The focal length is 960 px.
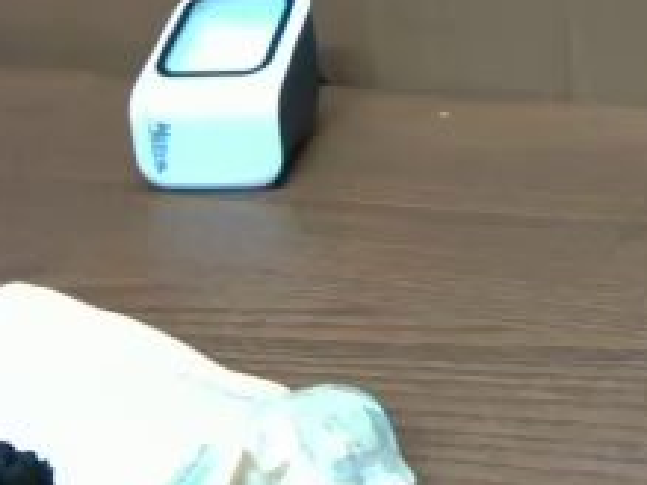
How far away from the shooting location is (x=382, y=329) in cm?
44.3

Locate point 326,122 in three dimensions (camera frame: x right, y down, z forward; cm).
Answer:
(0.4, -8.1, 66.1)

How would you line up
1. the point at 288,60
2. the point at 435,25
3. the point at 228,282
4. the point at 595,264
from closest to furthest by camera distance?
1. the point at 595,264
2. the point at 228,282
3. the point at 288,60
4. the point at 435,25

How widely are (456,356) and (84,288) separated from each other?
20.2cm

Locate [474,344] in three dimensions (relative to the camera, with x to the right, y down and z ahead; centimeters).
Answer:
(6.6, 4.5, 42.1)

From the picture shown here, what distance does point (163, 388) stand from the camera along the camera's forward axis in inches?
14.60

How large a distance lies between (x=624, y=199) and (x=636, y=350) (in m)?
0.133

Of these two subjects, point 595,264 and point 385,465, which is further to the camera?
point 595,264

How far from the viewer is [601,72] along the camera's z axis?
617 mm

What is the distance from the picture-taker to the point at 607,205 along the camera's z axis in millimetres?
504

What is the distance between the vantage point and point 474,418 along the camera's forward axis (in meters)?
0.382

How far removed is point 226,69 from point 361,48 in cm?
15.2

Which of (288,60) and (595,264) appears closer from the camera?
(595,264)

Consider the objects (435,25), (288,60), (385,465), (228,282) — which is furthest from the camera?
(435,25)

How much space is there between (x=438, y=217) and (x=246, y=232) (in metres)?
0.104

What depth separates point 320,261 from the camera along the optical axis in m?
0.503

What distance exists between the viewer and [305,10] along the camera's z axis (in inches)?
23.71

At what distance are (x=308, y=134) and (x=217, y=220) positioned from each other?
112mm

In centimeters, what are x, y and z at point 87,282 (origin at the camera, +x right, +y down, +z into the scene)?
(-11.5, 1.8, 52.5)

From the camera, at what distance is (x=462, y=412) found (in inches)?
15.17

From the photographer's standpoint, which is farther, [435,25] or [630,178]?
[435,25]

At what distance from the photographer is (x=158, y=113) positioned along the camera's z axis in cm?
57.7
